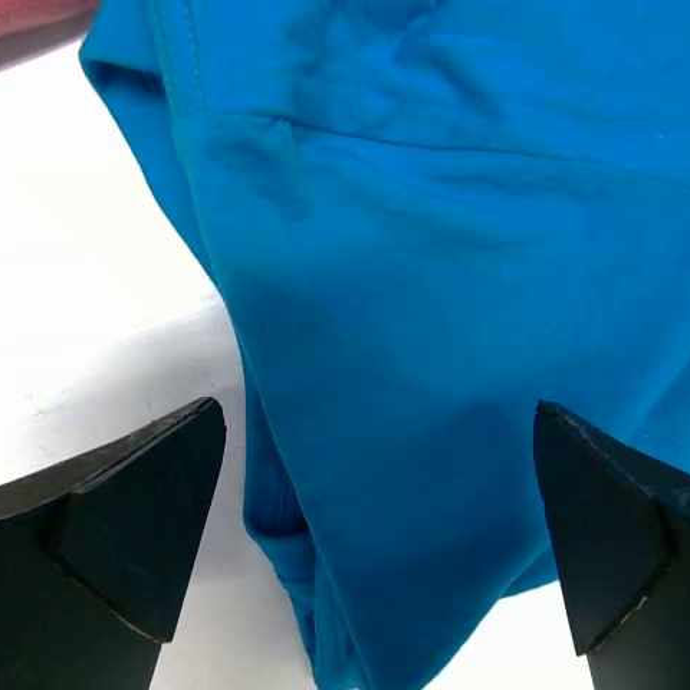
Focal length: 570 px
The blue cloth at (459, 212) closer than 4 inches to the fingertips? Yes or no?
Yes
